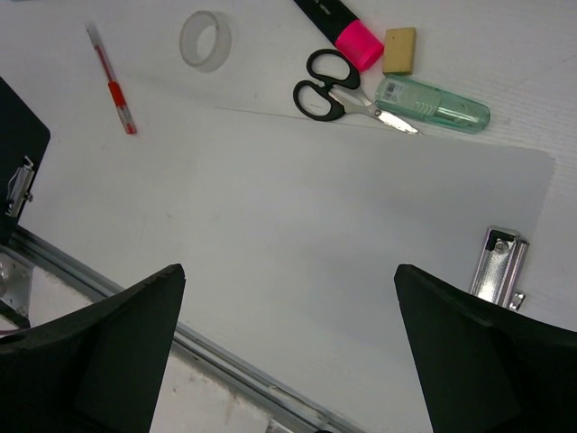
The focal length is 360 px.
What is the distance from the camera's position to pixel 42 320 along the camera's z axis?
51.9cm

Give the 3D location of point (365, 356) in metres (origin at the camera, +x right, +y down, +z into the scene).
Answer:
(0.066, 0.125, 0.321)

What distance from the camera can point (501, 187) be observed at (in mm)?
261

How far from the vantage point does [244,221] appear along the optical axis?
358 mm

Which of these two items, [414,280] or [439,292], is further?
[414,280]

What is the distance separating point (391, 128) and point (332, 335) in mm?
193

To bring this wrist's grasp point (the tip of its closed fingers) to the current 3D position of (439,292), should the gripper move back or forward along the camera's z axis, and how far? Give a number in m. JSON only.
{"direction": "back", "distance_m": 0.042}

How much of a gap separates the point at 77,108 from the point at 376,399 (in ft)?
1.570

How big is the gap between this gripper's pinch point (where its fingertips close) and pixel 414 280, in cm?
5.0

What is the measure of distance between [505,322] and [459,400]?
2.7 centimetres

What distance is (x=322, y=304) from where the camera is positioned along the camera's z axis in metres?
0.333

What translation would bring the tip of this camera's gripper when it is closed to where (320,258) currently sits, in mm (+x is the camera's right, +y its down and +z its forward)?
(27, 13, 180)

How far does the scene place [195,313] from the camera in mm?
401

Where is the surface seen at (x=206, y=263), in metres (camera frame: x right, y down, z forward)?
(-0.094, 0.049, 0.385)

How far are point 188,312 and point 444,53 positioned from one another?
357mm

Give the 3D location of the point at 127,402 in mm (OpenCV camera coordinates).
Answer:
(-47, 52, 99)

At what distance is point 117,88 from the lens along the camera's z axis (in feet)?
1.337

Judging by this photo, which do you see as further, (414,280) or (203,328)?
(203,328)

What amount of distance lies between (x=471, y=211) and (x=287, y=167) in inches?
6.35

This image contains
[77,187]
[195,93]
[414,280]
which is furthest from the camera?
[77,187]

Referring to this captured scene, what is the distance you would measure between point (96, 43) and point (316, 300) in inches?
15.50

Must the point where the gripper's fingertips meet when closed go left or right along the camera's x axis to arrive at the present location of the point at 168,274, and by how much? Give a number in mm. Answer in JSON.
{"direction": "left", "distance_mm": 45}

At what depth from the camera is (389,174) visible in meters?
0.294

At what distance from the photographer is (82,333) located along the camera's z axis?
80 millimetres

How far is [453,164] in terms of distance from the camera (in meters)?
0.273

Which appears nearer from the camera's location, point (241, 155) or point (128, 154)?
point (241, 155)

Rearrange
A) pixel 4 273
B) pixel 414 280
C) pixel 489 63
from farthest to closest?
pixel 4 273
pixel 489 63
pixel 414 280
